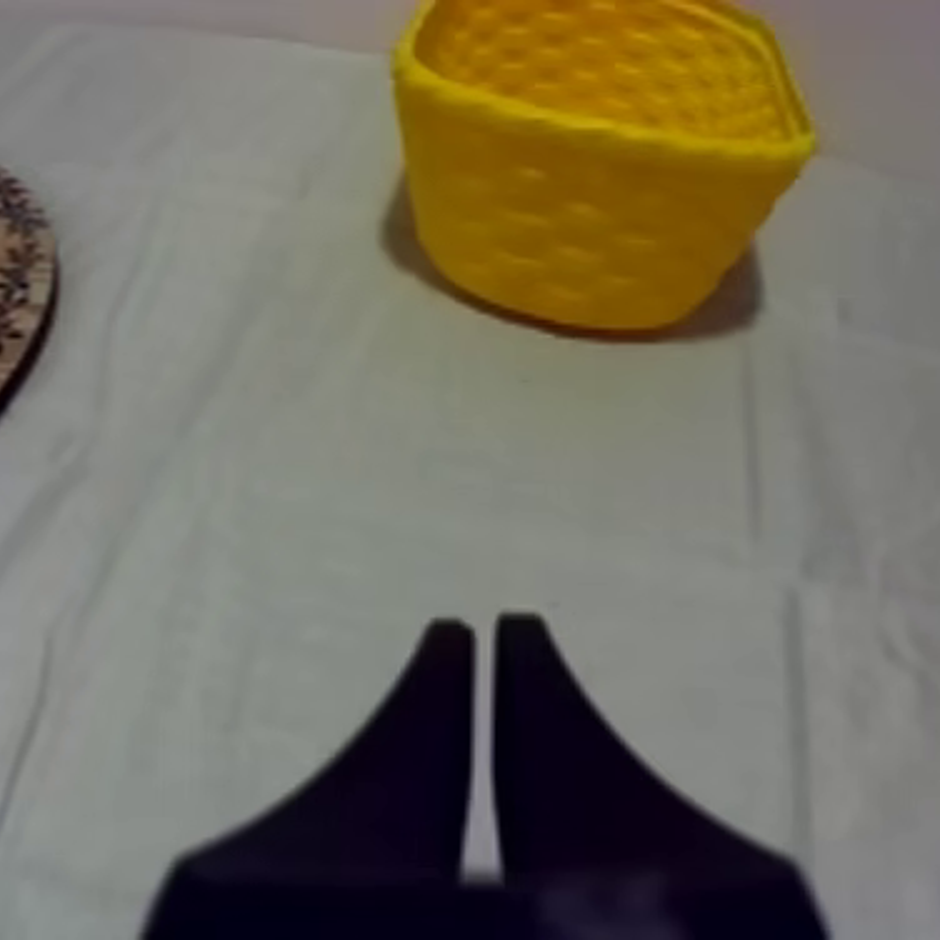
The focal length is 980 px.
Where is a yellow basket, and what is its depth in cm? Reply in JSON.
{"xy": [608, 138], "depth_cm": 34.4}
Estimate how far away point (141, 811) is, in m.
0.251
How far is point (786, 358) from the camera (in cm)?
44.9
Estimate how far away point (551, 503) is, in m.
0.360
